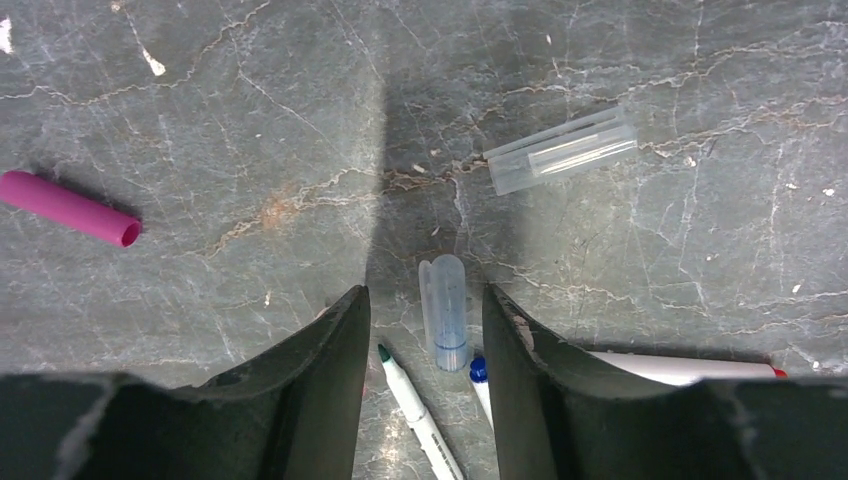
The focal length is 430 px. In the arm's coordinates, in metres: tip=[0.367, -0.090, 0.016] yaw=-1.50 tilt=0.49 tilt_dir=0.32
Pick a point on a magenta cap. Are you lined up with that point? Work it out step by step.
Magenta cap: pixel (27, 192)
Going straight down, the gripper lands at: (425, 295)
Offset right in the picture ≈ -0.133 m
Offset up in the picture ≈ 0.034 m
Picture right, in the arm's axes = (cos(yaw), sin(yaw)) = (cos(-1.50), sin(-1.50)) = (0.071, -0.997)
Picture up, in the arm's axes = (-sin(yaw), cos(yaw)) = (0.997, 0.071)
Move = offset right * picture right + offset up * picture up = -0.133 * (0.071, -0.997) + 0.034 * (0.997, 0.071) = (0.024, 0.135) m
Target = tip + move = (0.367, -0.090) + (0.024, 0.135) = (0.391, 0.045) m
Distance to move = sqrt(0.024^2 + 0.135^2) = 0.137 m
Lined up (within 0.02 m)? 0.137 >= 0.02, so no
